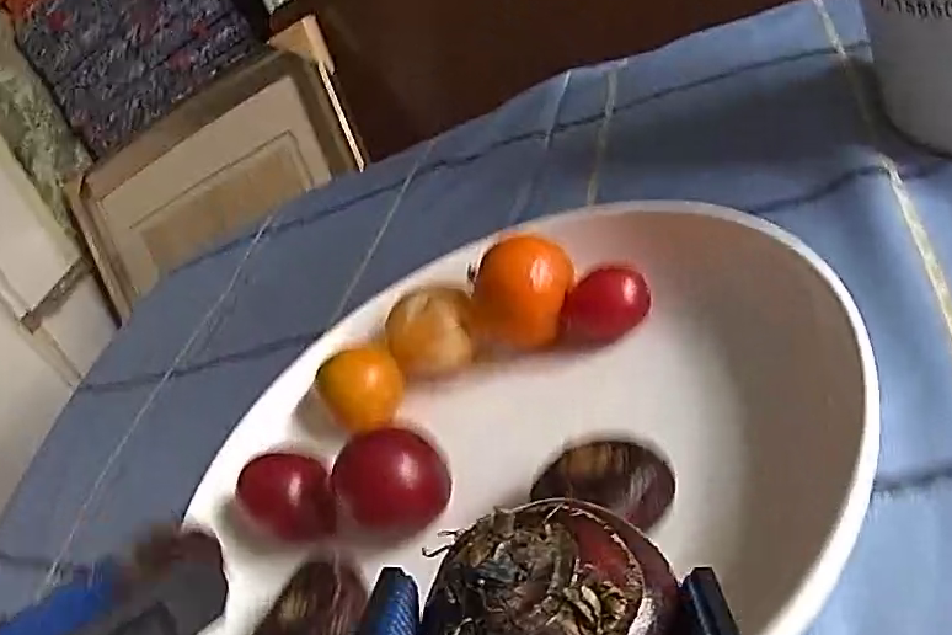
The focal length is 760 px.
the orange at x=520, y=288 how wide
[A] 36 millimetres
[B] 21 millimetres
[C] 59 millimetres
A

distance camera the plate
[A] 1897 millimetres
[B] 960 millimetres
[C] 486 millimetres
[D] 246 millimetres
D

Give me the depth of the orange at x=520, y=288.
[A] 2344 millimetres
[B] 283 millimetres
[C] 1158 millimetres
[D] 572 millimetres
B

